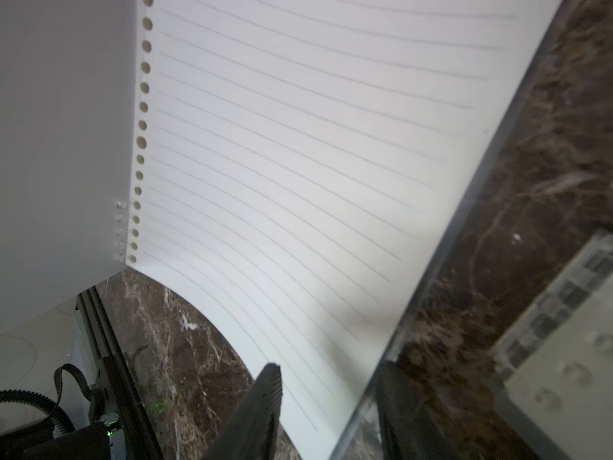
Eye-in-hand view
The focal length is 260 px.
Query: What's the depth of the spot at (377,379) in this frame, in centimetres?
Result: 10 centimetres.
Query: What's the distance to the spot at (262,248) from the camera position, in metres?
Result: 0.14 metres.
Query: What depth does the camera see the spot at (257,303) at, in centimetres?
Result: 15 centimetres.
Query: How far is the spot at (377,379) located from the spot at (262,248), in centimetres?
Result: 8 centimetres.
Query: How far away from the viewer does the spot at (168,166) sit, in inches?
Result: 6 inches.
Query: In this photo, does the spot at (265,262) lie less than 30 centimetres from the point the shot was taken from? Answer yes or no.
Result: Yes.
